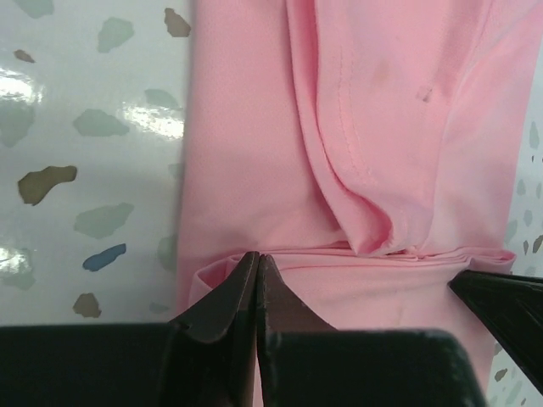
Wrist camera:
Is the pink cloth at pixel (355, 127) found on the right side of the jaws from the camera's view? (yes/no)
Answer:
yes
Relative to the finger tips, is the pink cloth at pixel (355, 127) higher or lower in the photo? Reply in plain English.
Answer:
The pink cloth at pixel (355, 127) is higher in the photo.
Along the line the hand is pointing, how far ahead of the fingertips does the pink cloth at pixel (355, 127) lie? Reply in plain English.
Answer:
In the pointing direction, the distance still to close between the jaws and the pink cloth at pixel (355, 127) is 5.9 cm.
